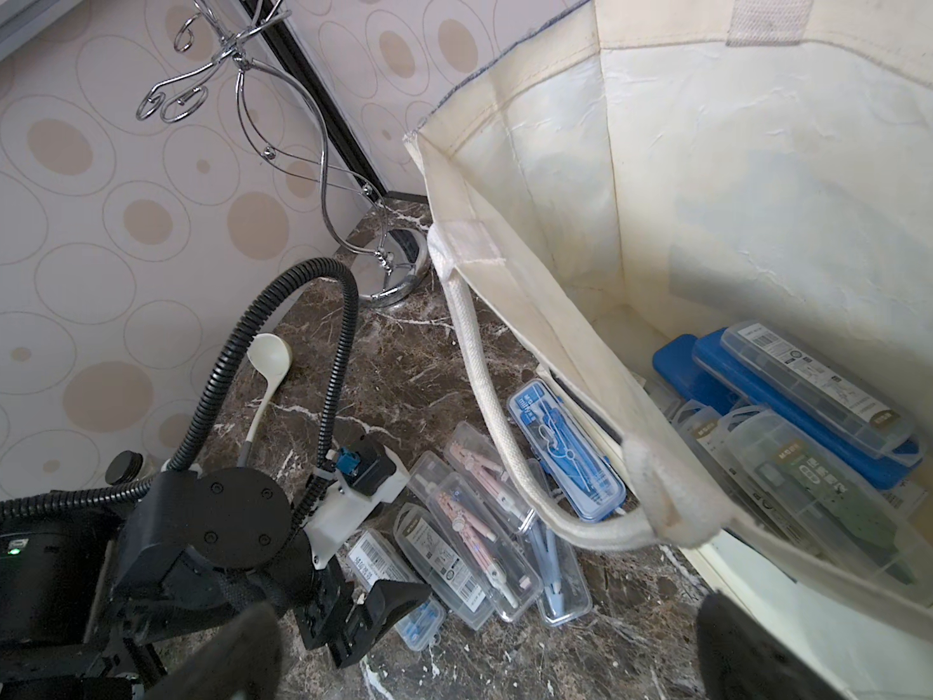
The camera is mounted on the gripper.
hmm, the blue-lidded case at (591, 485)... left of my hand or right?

Right.

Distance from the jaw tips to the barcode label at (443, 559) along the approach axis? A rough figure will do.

23 cm.

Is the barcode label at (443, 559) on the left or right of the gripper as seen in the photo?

Left.

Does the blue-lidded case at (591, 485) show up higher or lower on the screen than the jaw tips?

Higher.

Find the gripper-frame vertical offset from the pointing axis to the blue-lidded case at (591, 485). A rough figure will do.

Down: 18 cm.

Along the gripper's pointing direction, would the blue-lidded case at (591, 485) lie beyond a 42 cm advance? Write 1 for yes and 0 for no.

0

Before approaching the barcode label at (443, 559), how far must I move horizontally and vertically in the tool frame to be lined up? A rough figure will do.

Left: 4 cm, then down: 24 cm.

